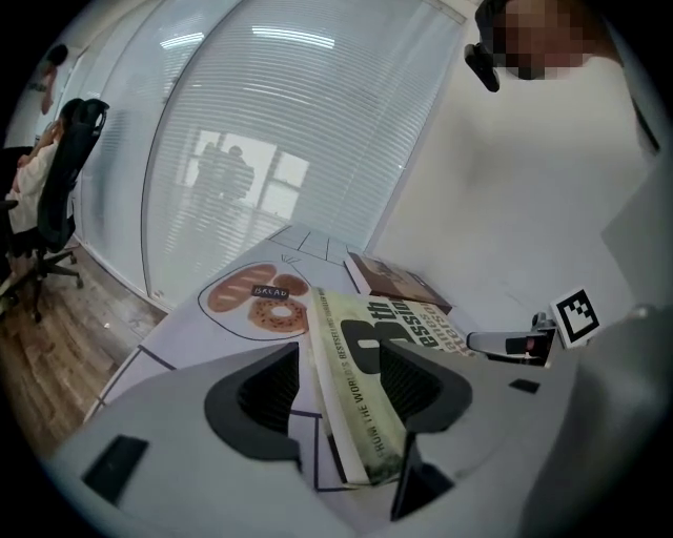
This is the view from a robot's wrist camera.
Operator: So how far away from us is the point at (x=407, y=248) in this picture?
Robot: Roughly 0.593 m.
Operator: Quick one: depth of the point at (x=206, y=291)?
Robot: Roughly 0.141 m.
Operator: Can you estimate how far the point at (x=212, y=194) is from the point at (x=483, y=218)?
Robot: Roughly 0.984 m.
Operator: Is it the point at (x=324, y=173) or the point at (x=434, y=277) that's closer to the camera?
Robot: The point at (x=324, y=173).
